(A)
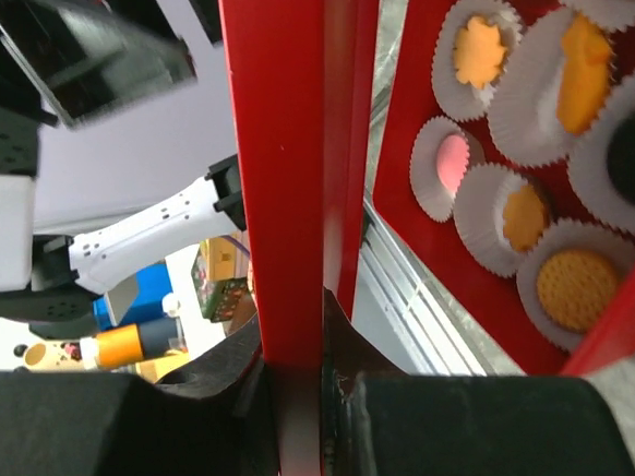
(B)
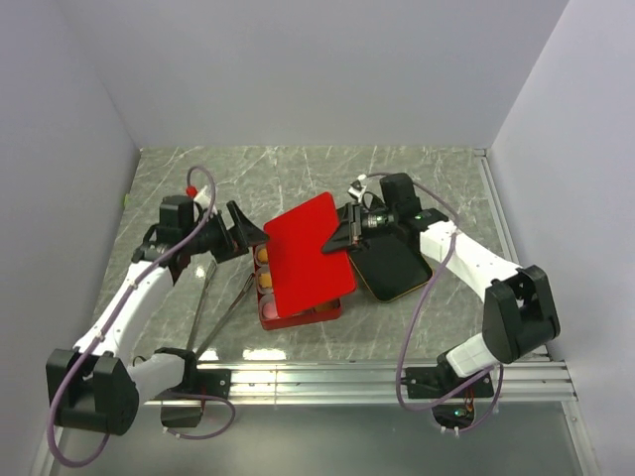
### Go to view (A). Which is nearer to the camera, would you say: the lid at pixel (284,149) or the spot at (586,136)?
the lid at pixel (284,149)

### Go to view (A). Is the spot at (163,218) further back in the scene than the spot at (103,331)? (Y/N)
N

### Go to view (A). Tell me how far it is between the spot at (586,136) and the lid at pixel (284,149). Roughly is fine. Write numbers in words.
twenty-two centimetres

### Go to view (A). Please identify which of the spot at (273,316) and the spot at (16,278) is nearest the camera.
the spot at (273,316)

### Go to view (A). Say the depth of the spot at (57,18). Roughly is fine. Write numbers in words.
twenty centimetres

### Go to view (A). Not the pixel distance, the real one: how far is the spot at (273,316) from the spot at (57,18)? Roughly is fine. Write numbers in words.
twenty-one centimetres

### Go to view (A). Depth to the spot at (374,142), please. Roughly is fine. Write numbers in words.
forty-six centimetres

